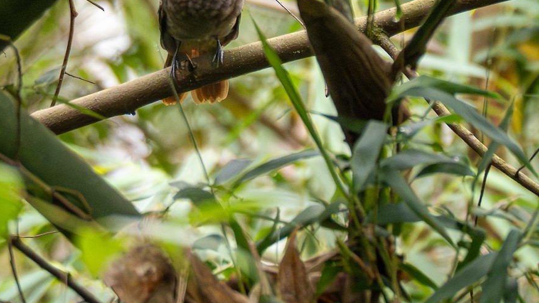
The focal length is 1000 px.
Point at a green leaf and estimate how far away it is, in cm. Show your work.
Pixel: (460, 109)
Edge pixels: (413, 80), (535, 170)
Size in pixels = sqrt((535 - 413)^2 + (170 - 80)^2) = 152 px
Physical size ≈ 14.4 cm
Depth = focal length * physical size / size in pixels = 1000 * 14.4 / 152 = 94.7 cm
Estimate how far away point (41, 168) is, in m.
0.956
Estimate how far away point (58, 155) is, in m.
0.961
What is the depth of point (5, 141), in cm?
95.8
